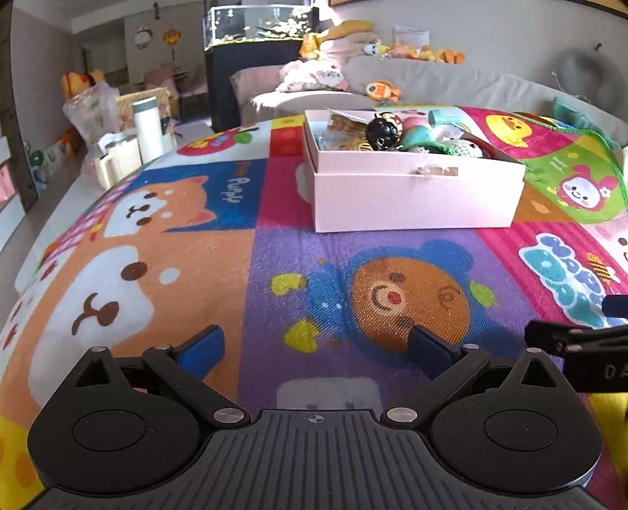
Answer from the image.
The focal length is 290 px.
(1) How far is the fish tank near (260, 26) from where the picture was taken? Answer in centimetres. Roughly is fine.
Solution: About 189 cm from the camera.
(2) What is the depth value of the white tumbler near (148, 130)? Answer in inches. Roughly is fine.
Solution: Roughly 23 in.
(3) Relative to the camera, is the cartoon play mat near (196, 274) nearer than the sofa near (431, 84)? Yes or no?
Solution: yes
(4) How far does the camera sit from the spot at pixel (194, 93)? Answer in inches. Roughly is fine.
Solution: I'd estimate 130 in.
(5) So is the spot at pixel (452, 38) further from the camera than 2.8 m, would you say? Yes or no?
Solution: no
